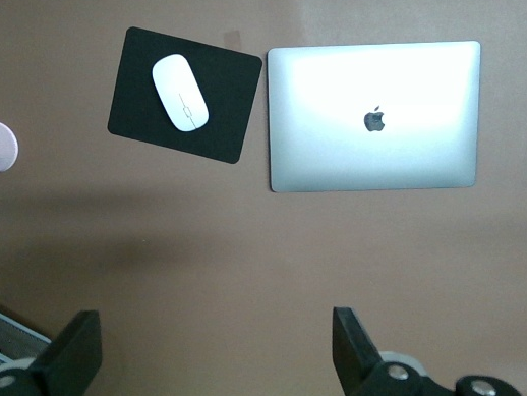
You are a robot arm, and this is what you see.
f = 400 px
(1) how wide would u say the white mouse is
Reply in plain English.
Solution: Around 56 mm, I'd say.
(2) Measure the laptop for me, longest side. Reply in plain English.
Solution: It comes to about 300 mm.
(3) Tell me the actual length of the white mouse. Reply in plain English.
Solution: I'd guess 109 mm.
(4) will need to grip the black mousepad, how wide is it
Reply in plain English.
Solution: Just about 205 mm.
(5) In this picture, how far from the camera is the black mousepad? Reply in plain English.
Solution: Around 582 mm.
(6) Does the laptop fit in 90 mm of space side to side? Reply YES or NO.
Solution: NO
